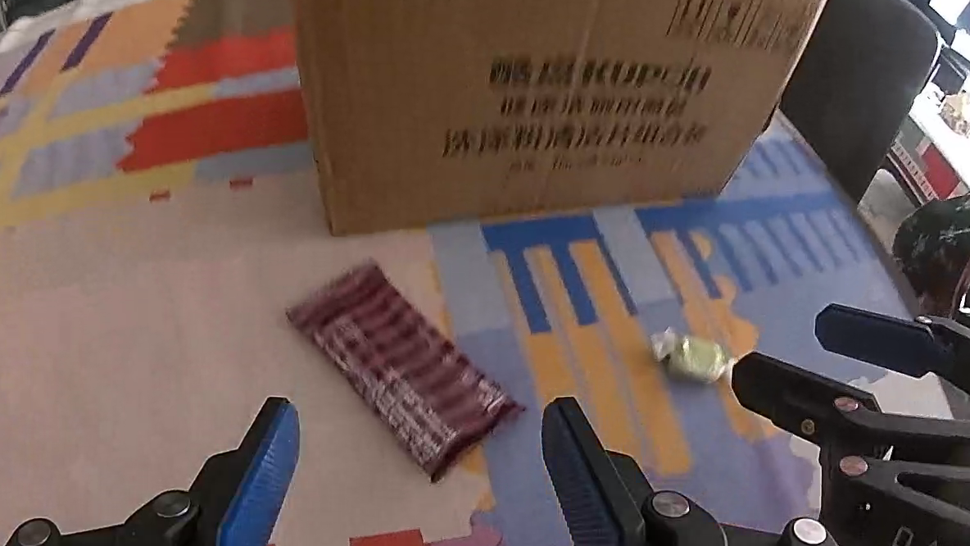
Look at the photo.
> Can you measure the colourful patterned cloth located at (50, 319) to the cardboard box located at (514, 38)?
25.4cm
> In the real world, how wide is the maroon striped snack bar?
4.0cm
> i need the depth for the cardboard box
16.1cm
